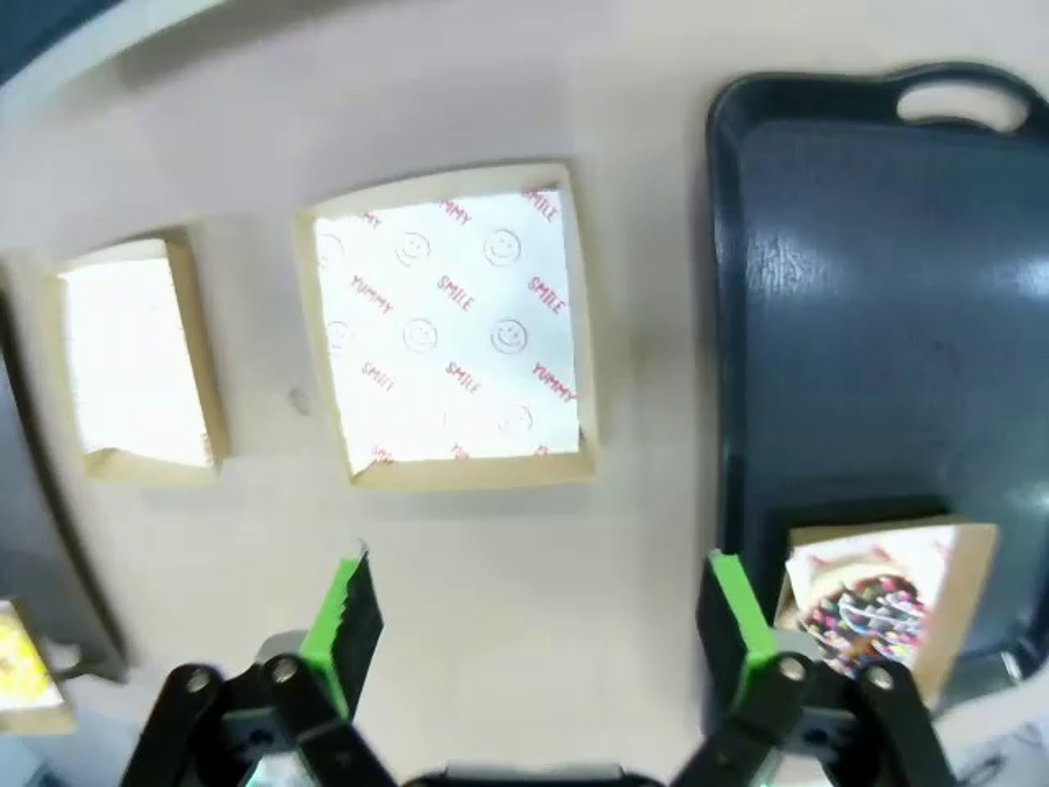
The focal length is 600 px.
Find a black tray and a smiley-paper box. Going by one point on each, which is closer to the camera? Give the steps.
Black tray: at (882, 238), depth ≈ 24.6 cm
Smiley-paper box: at (446, 294), depth ≈ 28.8 cm
Compare the depths: 24.6 < 28.8
Closer: black tray
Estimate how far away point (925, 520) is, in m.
0.271
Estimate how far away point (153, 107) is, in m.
0.271
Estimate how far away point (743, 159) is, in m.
0.245
